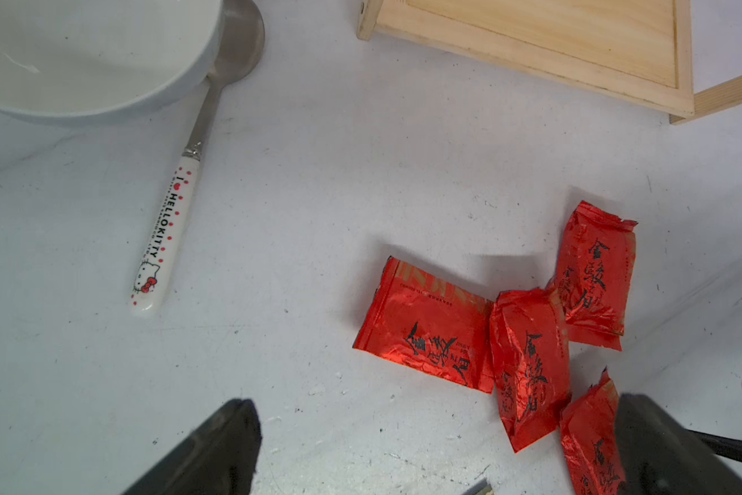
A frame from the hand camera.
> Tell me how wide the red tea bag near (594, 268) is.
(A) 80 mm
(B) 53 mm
B
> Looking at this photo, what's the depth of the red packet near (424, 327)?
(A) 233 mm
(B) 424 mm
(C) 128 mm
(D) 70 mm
A
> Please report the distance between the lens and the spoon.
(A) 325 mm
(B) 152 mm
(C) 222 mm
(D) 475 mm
C
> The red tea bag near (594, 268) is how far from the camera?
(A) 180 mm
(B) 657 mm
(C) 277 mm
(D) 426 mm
C
